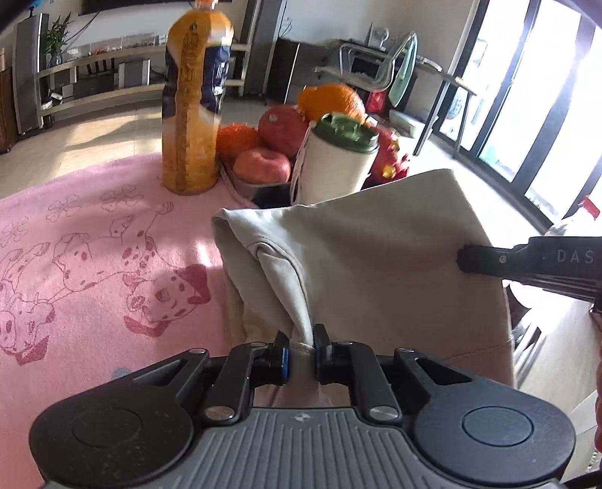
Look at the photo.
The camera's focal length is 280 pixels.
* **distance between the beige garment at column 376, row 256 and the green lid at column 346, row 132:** 19 centimeters.
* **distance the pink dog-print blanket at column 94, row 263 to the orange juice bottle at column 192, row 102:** 23 centimeters.
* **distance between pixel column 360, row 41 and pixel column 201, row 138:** 285 centimeters.
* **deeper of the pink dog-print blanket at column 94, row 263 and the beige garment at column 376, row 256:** The pink dog-print blanket.
